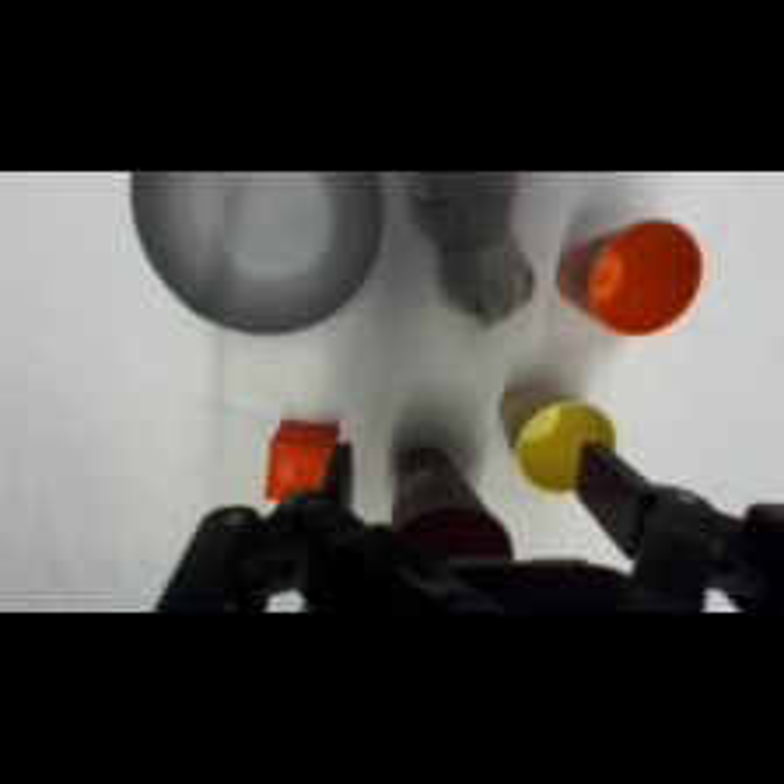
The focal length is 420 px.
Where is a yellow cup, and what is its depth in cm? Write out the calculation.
Position in the image: (547, 432)
Endpoints: (519, 467), (578, 402)
Size in pixels = √((578 - 519)² + (467 - 402)²) = 88 px
Real size ≈ 7.9 cm
Distance from the camera = focal length · real size / size in pixels = 420 · 7.9 / 88 = 37.7 cm
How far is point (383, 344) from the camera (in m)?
0.389
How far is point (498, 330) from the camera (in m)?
0.390
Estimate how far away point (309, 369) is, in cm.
39.3
